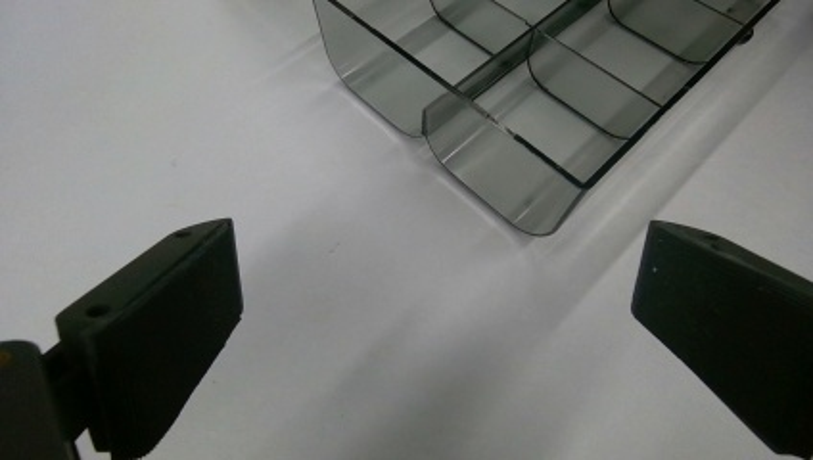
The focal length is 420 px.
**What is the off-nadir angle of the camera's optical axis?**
about 25°

